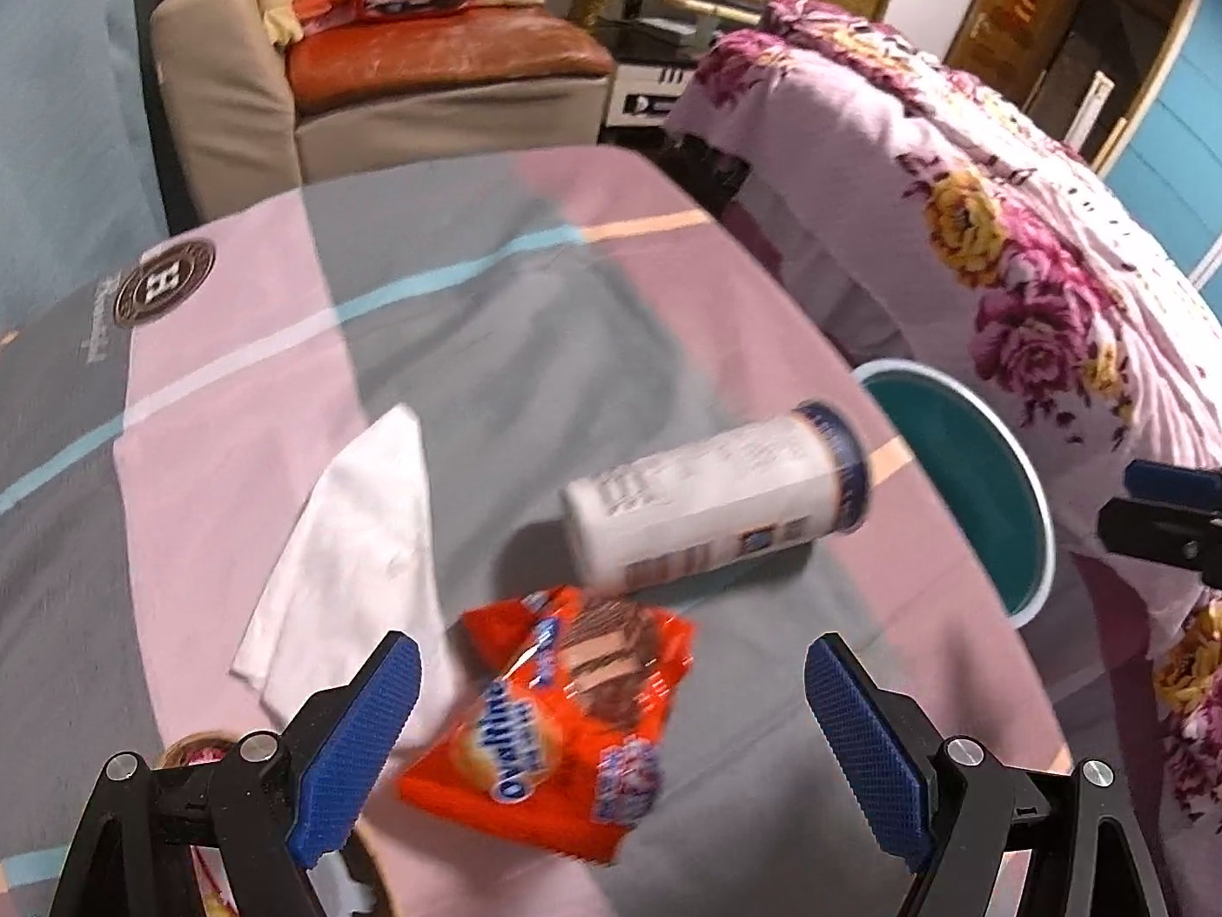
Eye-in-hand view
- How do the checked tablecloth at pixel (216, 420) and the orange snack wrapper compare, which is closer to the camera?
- The orange snack wrapper.
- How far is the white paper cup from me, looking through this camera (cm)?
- Approx. 17.3 cm.
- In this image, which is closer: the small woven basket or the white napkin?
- The small woven basket.
